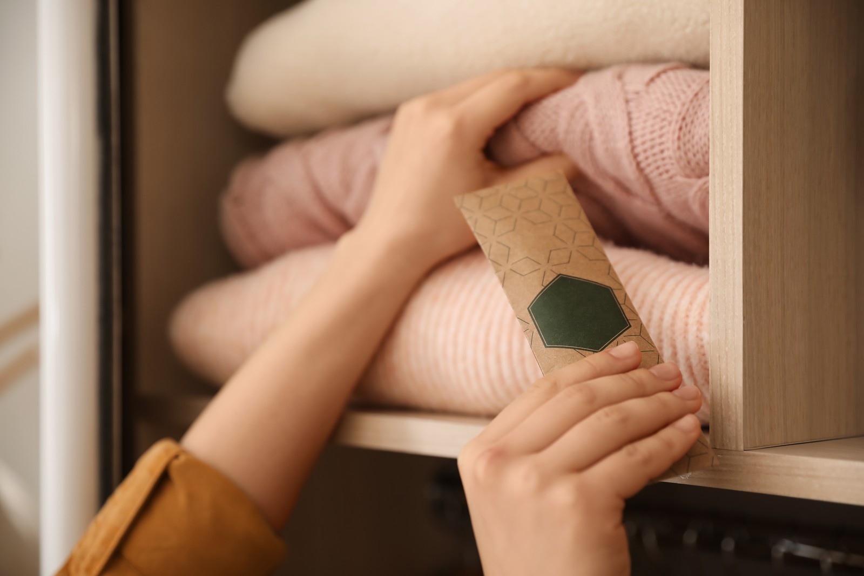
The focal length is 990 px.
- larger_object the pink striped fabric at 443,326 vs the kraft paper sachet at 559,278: pink striped fabric
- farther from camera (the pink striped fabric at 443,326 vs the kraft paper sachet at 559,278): pink striped fabric
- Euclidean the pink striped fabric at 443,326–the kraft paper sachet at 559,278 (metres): 0.105
